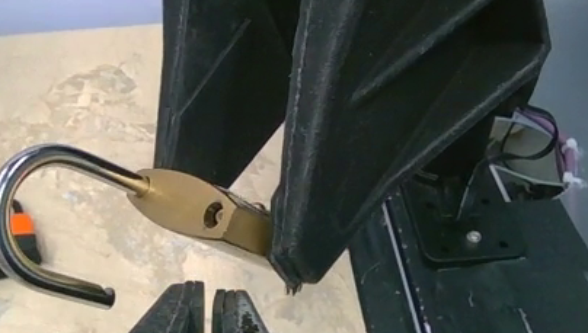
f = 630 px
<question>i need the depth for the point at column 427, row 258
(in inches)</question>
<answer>Approximately 17.0 in.</answer>
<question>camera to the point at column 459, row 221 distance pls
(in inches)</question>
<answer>Approximately 17.9 in.</answer>
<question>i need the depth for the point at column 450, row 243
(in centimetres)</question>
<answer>Approximately 44.0 cm.</answer>
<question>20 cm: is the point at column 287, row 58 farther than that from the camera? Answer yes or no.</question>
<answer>No.</answer>
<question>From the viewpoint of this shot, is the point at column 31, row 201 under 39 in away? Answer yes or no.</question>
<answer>Yes.</answer>
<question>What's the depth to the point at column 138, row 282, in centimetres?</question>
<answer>Approximately 42.1 cm.</answer>
